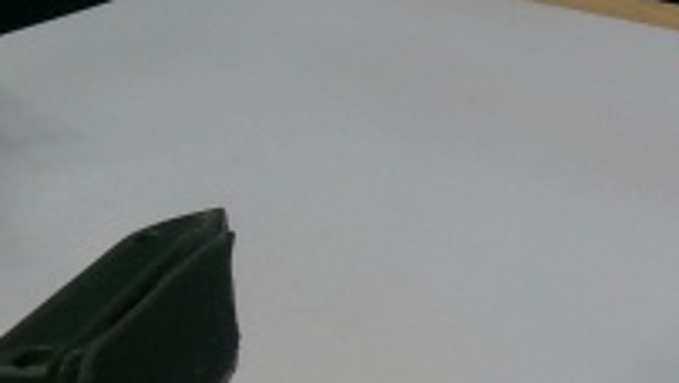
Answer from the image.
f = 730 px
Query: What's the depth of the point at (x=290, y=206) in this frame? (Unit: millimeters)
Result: 319 millimeters
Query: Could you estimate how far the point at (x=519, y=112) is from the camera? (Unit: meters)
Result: 0.360 meters
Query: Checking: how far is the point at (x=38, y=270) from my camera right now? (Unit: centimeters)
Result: 30.9 centimeters
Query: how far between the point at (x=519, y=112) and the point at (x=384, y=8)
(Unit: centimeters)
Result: 18.8 centimeters
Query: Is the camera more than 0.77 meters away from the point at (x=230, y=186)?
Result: no
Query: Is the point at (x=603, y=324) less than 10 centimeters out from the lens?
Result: no
